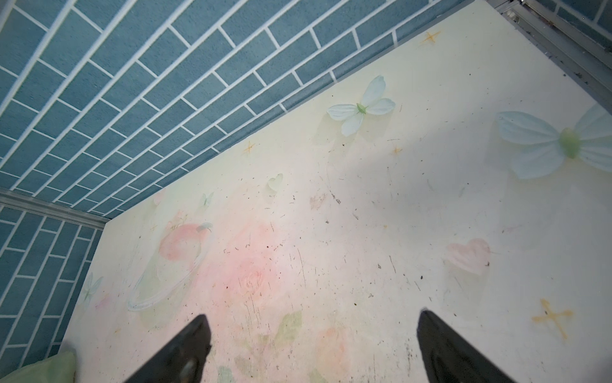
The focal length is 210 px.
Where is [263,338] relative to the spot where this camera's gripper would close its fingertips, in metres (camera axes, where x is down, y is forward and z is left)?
(0.125, 0.198, 0.064)

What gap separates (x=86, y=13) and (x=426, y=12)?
0.537m

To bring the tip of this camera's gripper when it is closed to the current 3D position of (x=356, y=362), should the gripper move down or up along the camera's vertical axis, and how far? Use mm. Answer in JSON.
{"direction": "down", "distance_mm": 111}

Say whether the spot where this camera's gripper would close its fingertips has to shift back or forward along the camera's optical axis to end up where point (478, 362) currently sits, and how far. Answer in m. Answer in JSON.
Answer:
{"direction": "back", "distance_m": 0.029}

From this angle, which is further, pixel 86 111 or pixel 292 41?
pixel 86 111

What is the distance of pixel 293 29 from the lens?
0.368m

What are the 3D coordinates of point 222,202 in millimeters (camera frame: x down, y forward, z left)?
(4, 458, 190)

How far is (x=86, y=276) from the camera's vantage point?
70.7 cm

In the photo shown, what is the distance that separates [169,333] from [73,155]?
0.490 m

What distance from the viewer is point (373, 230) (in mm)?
274

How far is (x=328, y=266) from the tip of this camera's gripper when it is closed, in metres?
0.195

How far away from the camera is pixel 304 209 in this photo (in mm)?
340

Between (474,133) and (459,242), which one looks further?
(474,133)

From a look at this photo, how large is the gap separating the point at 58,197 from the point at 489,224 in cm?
104.1

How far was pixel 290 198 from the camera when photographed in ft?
1.190

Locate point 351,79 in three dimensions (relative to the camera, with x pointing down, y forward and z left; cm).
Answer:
(-20.9, 39.9, -7.6)

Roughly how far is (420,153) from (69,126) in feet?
2.305

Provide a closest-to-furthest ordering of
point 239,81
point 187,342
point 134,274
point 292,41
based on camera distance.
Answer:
1. point 187,342
2. point 292,41
3. point 239,81
4. point 134,274

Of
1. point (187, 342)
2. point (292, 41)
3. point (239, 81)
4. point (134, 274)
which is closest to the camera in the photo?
point (187, 342)

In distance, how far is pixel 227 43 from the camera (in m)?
0.373

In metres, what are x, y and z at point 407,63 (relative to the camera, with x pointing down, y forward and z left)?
(-0.209, 0.349, -0.156)

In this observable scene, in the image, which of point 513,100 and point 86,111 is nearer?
point 513,100

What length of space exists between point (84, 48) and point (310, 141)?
0.399 metres

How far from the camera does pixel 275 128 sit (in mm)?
459

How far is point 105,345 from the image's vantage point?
47.9cm

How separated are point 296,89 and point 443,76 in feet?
0.898

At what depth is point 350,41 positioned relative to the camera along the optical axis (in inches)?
15.50
